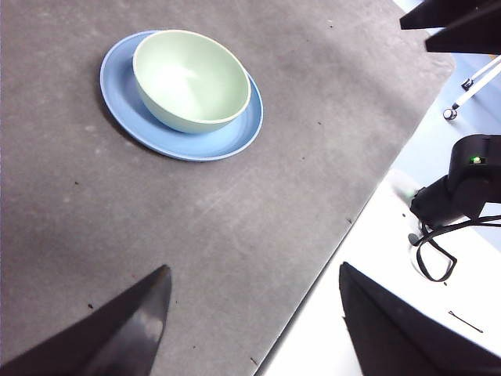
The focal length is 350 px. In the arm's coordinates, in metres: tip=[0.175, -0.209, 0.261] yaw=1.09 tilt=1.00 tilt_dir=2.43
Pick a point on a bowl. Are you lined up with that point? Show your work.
Bowl: at (193, 85)
Spot straight below the gripper: (166, 371)
Error right in the picture ≈ -0.013 m, ignoring height (the point only appears right of the landing spot because of the viewpoint)
Error up in the picture ≈ 0.339 m
Picture right, in the arm's axes = (cos(yaw), sin(yaw)) = (cos(1.09), sin(1.09)) = (0.462, 0.887)
Picture up, in the arm's axes = (-sin(yaw), cos(yaw)) = (-0.887, 0.462)
Move = error right × picture right + error up × picture up = -0.013 × (0.462, 0.887) + 0.339 × (-0.887, 0.462) = (-0.307, 0.145) m
New position = tip + move = (0.175, -0.209) + (-0.307, 0.145) = (-0.132, -0.064) m
Distance to move = √((-0.307)² + 0.145²) = 0.340 m
Lined up (within 0.02 m)? 0.340 ≥ 0.02, so no
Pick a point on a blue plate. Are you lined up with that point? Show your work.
Blue plate: at (220, 144)
Spot straight below the gripper: (166, 371)
Error right in the picture ≈ 0.029 m
Error up in the picture ≈ 0.254 m
Picture right, in the arm's axes = (cos(yaw), sin(yaw)) = (cos(1.09), sin(1.09)) = (0.462, 0.887)
Picture up, in the arm's axes = (-sin(yaw), cos(yaw)) = (-0.887, 0.462)
Move = error right × picture right + error up × picture up = 0.029 × (0.462, 0.887) + 0.254 × (-0.887, 0.462) = (-0.212, 0.143) m
New position = tip + move = (0.175, -0.209) + (-0.212, 0.143) = (-0.037, -0.066) m
Distance to move = √((-0.212)² + 0.143²) = 0.256 m
Lined up (within 0.02 m)? 0.256 ≥ 0.02, so no
